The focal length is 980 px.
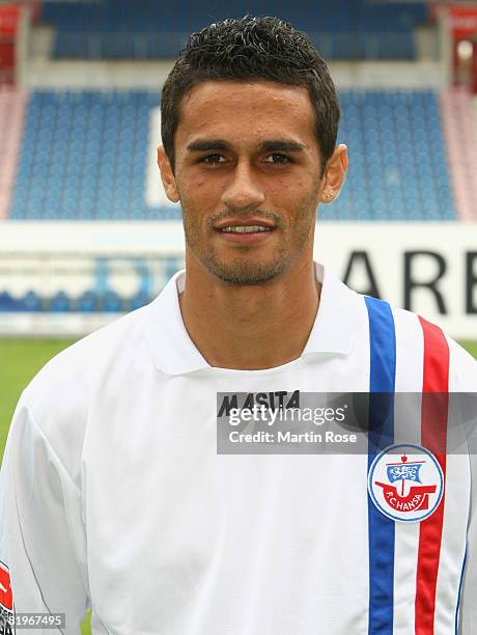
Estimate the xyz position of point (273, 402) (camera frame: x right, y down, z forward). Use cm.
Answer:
(5, 13, 146)

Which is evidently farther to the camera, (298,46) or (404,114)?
(404,114)

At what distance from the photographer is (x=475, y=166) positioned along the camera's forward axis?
16406 millimetres

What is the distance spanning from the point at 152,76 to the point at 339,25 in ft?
11.8

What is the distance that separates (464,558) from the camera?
144 centimetres

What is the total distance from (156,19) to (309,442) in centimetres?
1783

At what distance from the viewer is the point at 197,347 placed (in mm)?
1494

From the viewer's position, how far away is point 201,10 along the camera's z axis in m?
18.4

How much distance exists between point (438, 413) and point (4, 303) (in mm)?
9171

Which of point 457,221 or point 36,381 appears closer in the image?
point 36,381

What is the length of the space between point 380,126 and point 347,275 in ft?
27.6

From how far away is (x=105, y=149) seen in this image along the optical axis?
666 inches

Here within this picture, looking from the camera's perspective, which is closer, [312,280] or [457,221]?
[312,280]

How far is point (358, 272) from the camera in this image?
9.37m

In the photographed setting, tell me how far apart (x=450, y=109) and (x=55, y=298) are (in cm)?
988

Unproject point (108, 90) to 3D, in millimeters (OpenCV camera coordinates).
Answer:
(-2356, -4101, 17719)

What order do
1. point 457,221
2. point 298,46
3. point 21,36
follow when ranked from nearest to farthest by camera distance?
1. point 298,46
2. point 457,221
3. point 21,36

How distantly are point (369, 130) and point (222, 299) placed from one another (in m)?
16.1

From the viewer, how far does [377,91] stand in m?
17.5

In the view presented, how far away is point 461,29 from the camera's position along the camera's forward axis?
17047 millimetres

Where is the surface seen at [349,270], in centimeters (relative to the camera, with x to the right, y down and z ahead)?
(108, -46, 945)

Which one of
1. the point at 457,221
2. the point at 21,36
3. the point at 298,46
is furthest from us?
the point at 21,36

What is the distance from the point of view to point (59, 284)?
10.1 metres
